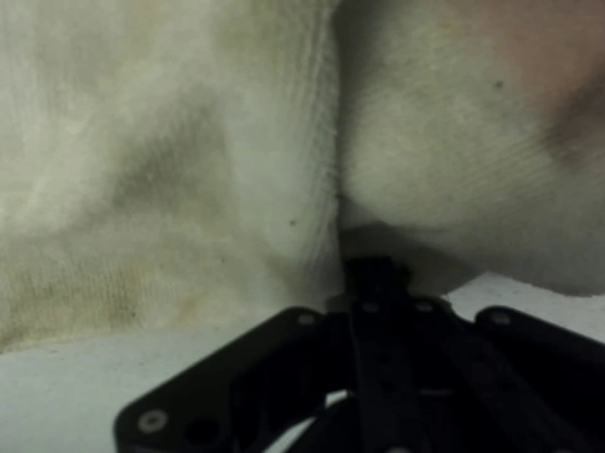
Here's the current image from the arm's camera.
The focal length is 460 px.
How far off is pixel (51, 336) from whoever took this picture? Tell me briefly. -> Depth: 0.191 m.
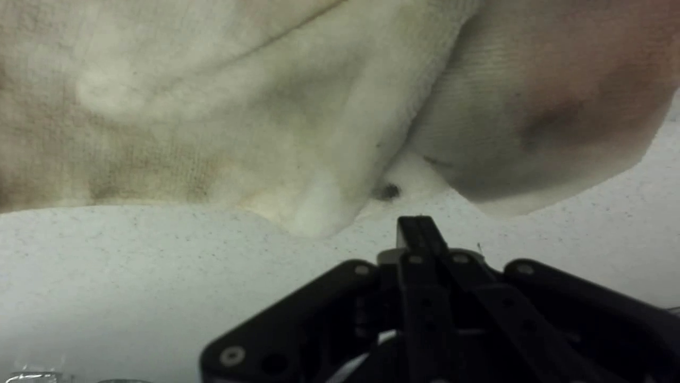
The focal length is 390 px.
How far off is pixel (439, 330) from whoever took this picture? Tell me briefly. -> Depth: 0.088 m.
